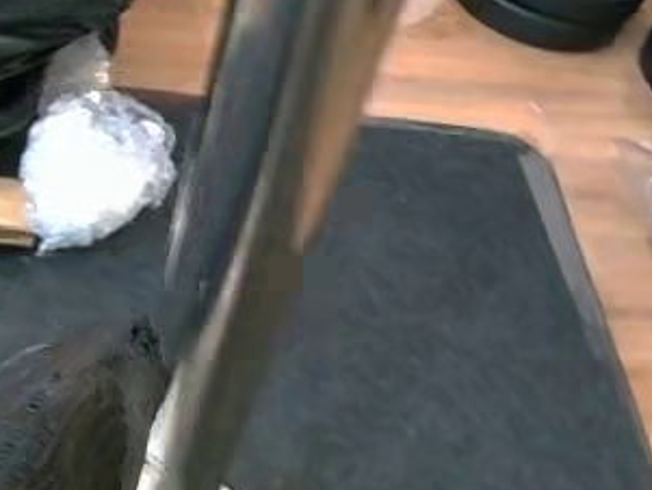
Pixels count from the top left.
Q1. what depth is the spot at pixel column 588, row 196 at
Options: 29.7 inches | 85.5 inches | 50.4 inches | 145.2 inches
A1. 29.7 inches

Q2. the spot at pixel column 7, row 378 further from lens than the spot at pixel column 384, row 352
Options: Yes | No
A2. No

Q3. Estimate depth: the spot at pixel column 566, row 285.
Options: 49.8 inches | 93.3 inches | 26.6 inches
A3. 26.6 inches

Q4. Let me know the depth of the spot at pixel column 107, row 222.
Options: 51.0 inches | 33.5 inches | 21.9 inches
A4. 21.9 inches

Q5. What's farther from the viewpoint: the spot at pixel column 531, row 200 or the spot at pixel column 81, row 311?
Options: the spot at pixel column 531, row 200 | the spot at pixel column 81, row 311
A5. the spot at pixel column 531, row 200

